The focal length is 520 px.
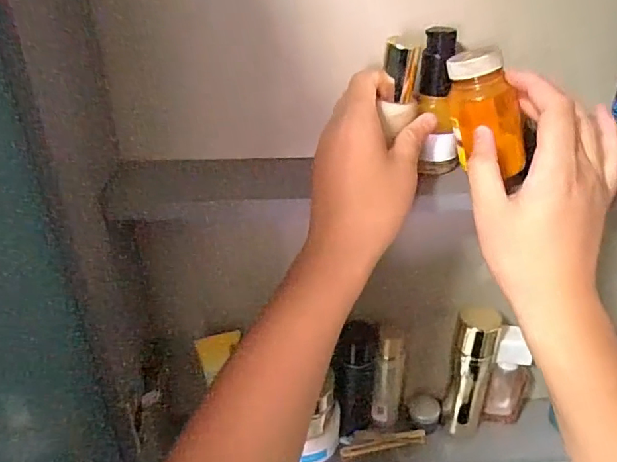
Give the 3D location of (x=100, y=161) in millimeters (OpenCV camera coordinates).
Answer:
(-163, -55, 423)

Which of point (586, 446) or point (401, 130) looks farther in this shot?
point (401, 130)

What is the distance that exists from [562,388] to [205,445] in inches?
8.69

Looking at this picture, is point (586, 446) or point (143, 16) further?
point (143, 16)

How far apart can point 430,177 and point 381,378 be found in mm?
248

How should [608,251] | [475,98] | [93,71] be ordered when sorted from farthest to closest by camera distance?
[608,251]
[93,71]
[475,98]

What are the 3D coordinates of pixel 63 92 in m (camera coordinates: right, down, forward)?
(-0.180, -0.102, 0.399)

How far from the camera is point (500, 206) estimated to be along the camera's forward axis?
338mm

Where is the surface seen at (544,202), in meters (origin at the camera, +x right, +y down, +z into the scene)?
(0.151, -0.018, 0.326)

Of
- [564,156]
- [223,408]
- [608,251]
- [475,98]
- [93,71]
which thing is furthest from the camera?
[608,251]

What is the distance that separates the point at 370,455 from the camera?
58.1 centimetres

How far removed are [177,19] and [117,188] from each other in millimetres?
152

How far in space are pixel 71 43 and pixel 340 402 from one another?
432mm

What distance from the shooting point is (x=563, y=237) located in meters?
0.325

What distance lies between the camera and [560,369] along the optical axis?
0.324 metres

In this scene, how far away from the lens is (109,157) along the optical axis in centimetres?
42.9

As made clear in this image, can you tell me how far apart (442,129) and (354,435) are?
0.357 metres

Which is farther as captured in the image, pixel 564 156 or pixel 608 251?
pixel 608 251

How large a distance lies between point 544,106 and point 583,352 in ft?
0.527

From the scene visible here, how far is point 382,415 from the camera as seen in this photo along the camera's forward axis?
0.591 metres

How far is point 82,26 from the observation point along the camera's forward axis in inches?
15.94

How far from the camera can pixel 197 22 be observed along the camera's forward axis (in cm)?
46.2

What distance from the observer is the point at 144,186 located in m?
0.455
